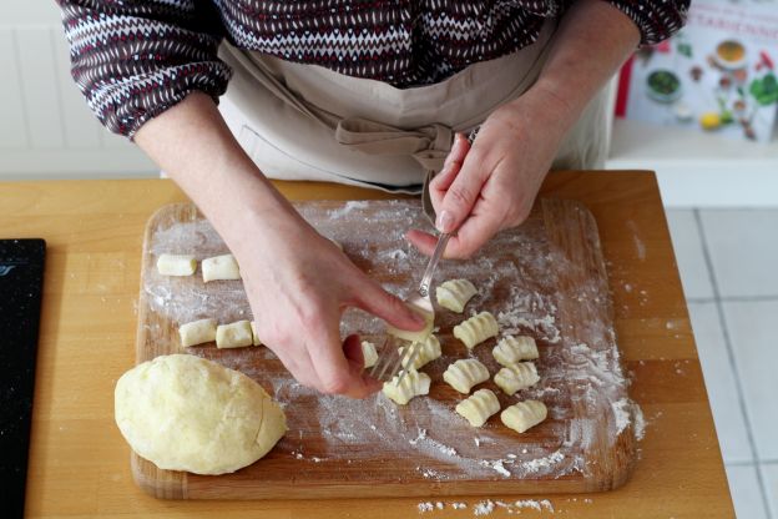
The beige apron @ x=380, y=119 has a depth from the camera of 51 in.
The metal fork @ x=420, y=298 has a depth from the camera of 47 in.
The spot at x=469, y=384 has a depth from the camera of 47 in.
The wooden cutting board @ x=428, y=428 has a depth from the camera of 46 in.
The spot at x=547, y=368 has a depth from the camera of 48 in.
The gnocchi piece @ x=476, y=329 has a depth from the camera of 48 in.
